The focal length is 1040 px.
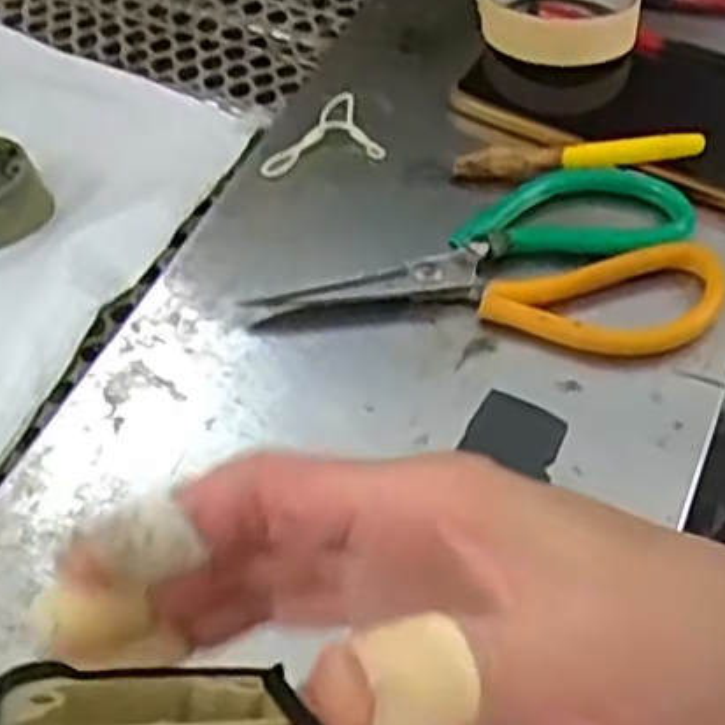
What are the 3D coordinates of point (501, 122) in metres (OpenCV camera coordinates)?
(0.067, -0.112, 0.508)

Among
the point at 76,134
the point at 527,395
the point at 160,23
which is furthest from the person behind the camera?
the point at 160,23

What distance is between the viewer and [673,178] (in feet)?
1.54

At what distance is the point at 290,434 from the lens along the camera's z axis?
396 millimetres

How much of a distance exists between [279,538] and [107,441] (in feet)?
0.65

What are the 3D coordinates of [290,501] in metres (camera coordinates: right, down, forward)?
(-0.014, 0.029, 0.213)

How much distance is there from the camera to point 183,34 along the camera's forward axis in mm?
588

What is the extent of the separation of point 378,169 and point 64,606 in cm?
31.3

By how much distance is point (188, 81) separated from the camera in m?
0.56

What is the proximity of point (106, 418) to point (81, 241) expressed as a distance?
107 millimetres

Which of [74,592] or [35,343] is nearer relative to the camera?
[74,592]

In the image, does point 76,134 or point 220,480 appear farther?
point 76,134

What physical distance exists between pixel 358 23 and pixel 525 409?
259 mm

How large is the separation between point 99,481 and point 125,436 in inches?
0.86

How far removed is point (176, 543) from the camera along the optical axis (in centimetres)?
21.2

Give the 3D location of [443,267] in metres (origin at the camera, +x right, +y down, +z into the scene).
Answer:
(0.034, -0.038, 0.434)

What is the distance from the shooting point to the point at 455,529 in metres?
0.20

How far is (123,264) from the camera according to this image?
476 millimetres

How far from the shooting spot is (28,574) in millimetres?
365

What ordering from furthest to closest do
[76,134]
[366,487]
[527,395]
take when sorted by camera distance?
1. [76,134]
2. [527,395]
3. [366,487]

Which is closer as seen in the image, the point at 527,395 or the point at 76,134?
the point at 527,395

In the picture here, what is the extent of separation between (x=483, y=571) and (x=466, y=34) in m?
0.41

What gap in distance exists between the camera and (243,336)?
1.406 feet
